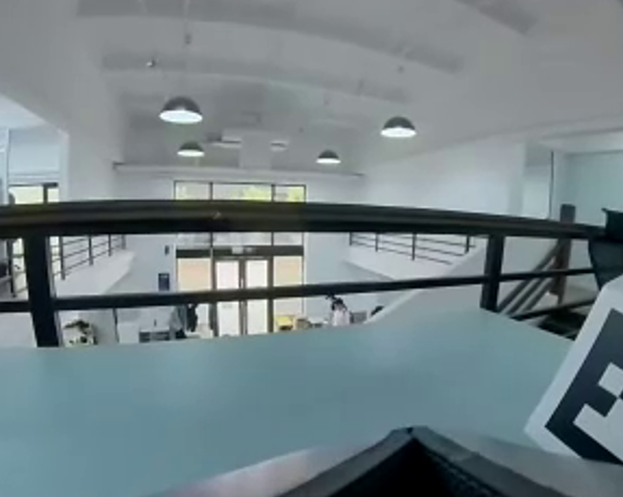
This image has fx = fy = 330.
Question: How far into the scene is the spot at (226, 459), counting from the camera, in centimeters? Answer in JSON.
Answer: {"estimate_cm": 28.5}

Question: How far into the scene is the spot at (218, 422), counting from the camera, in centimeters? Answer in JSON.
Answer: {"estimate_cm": 34.6}

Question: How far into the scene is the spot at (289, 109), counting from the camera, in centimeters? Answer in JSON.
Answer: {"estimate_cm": 640.9}

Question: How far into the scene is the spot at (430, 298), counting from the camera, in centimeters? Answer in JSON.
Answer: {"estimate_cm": 256.0}

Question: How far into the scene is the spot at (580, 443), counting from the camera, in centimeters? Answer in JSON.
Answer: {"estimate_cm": 8.8}

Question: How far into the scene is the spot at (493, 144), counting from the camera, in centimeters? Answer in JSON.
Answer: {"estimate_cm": 446.8}

